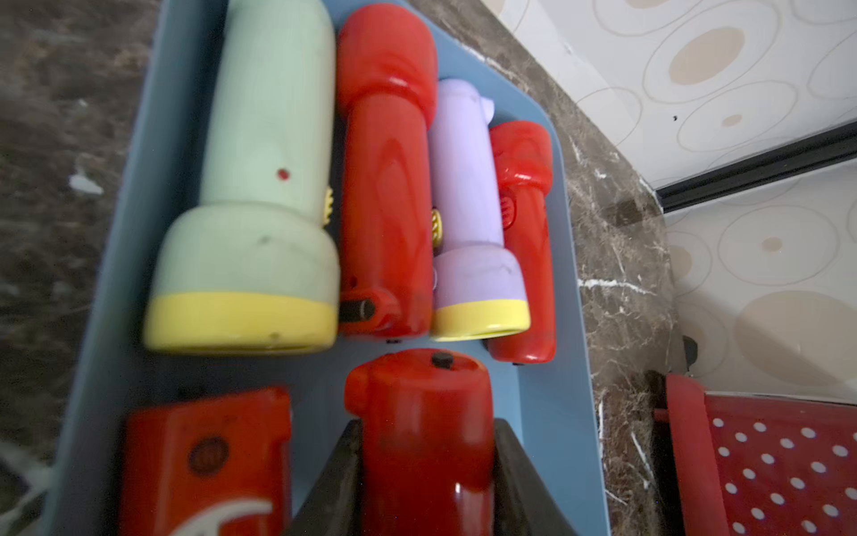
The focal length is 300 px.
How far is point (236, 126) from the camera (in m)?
0.083
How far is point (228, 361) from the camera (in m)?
0.099
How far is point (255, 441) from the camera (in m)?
0.072
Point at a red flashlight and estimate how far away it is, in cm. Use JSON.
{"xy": [385, 52], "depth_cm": 11.3}
